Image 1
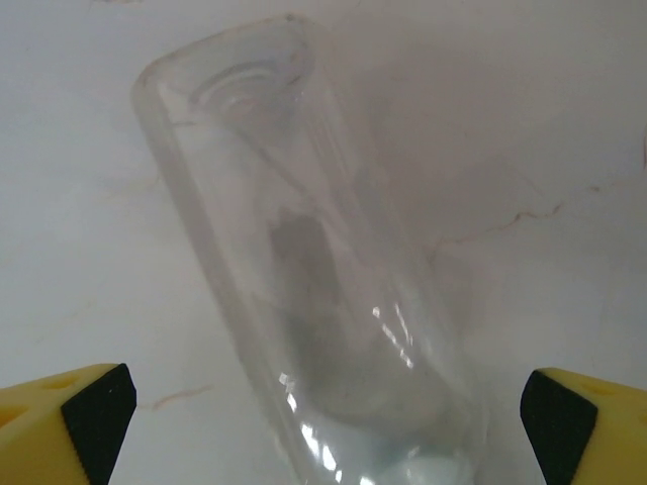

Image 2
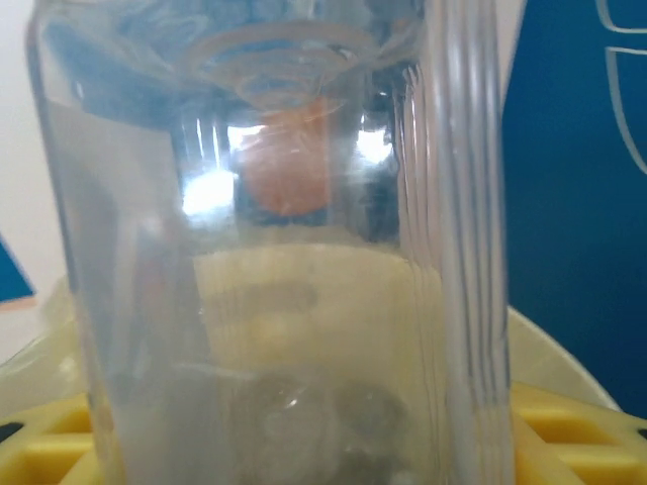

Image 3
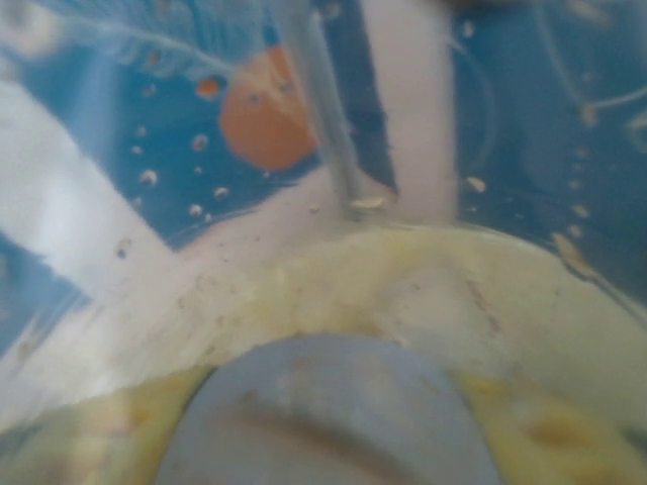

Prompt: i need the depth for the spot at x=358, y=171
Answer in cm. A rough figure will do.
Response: 58

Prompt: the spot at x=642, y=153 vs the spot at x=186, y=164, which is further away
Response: spot at x=186, y=164

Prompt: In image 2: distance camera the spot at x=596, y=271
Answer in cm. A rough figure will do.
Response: 22

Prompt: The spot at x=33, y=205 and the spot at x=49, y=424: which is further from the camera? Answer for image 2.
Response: spot at x=33, y=205

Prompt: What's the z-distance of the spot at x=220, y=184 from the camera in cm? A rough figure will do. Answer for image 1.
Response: 16

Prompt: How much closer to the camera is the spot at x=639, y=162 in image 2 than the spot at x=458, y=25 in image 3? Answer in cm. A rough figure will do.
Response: 7

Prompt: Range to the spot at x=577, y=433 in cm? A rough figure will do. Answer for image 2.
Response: 7

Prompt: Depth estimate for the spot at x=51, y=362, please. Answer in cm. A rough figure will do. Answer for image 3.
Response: 57

